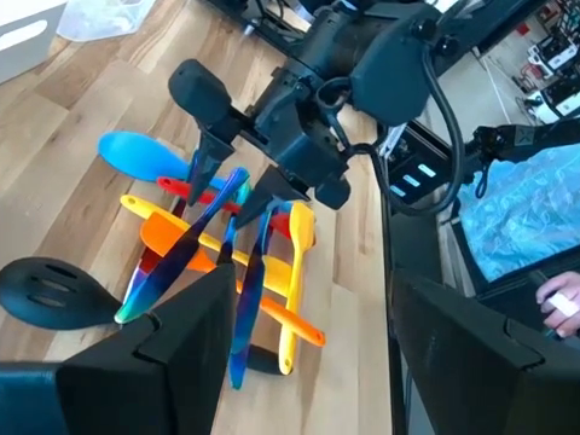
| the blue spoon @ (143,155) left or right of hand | left |
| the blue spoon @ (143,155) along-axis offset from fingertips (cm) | 32.1 |
